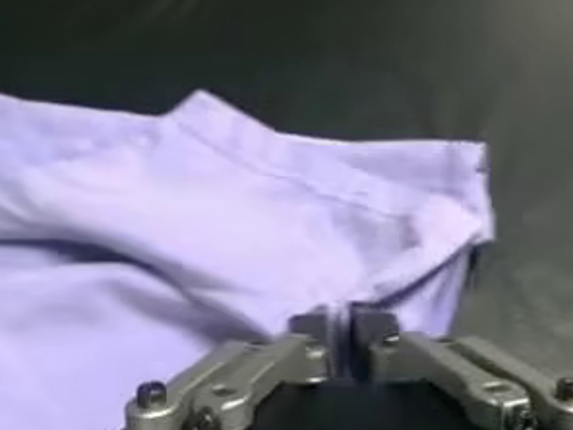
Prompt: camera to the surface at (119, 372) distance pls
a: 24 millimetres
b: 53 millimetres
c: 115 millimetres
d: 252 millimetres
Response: d

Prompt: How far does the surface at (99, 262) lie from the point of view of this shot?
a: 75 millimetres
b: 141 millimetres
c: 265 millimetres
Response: c

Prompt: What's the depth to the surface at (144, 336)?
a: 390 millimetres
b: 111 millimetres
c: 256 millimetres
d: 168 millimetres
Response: c

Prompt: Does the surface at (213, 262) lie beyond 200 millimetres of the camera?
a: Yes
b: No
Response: a

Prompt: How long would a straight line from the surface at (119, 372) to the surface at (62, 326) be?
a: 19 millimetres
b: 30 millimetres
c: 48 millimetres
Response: b

